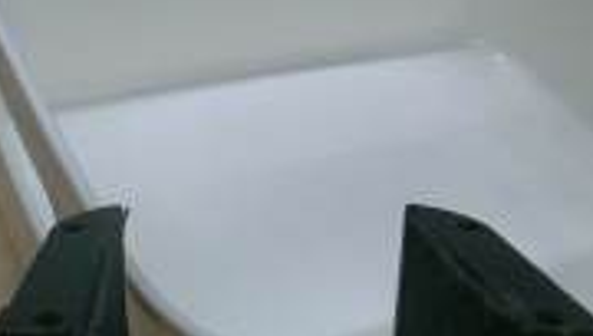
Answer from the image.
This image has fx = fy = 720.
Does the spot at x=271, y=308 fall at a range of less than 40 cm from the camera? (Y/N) Y
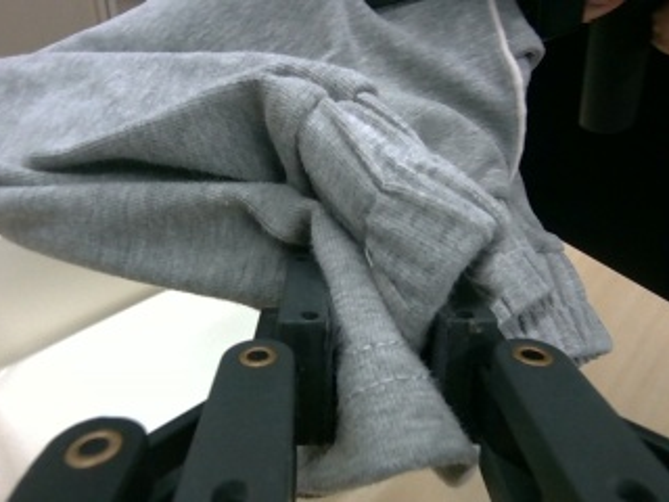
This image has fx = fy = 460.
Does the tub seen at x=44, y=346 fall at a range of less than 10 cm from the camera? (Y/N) N
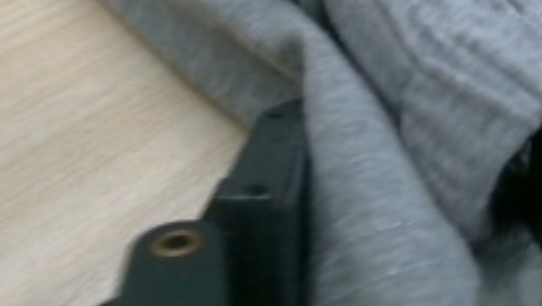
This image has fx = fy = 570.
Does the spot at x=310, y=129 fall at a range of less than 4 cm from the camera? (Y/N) N
